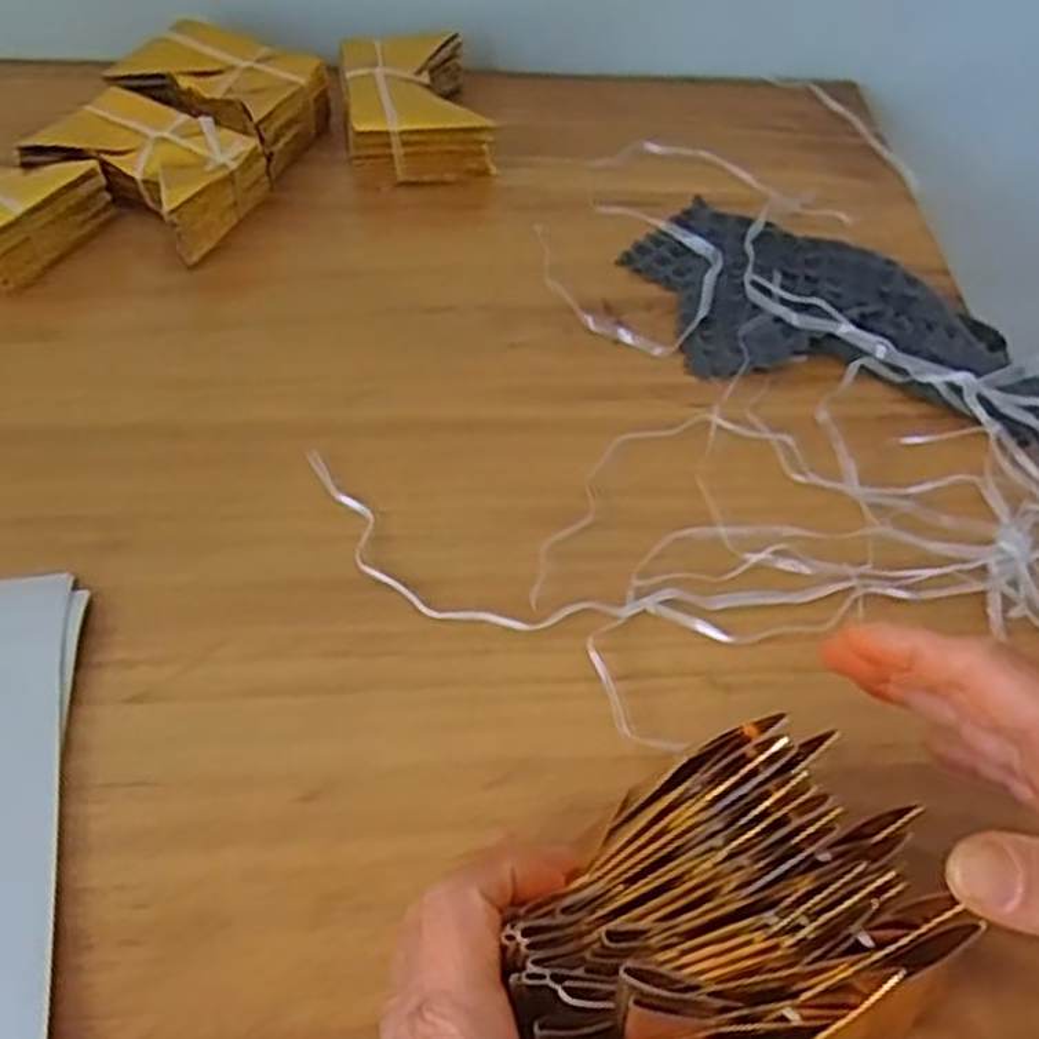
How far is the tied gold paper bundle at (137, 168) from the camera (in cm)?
54.9
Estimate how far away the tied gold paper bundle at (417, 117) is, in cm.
60.0
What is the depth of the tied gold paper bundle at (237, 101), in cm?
59.1
